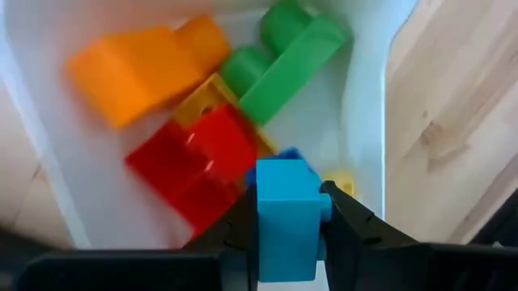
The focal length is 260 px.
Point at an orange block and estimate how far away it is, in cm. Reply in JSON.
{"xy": [139, 69], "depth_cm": 10.1}
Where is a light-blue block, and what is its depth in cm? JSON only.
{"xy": [294, 207], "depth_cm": 7.6}
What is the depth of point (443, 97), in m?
0.177
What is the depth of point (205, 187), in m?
0.134
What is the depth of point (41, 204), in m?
0.184
